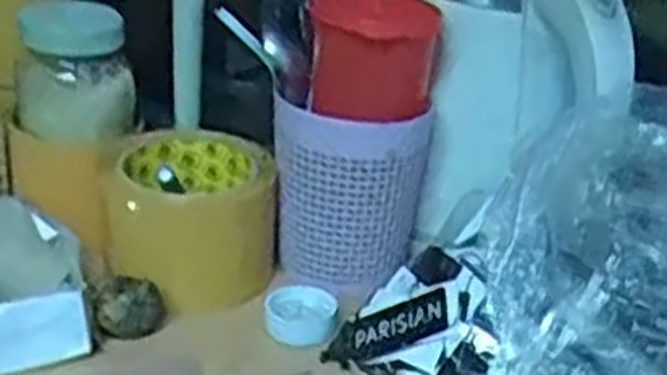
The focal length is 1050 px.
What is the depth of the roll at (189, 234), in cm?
64.0
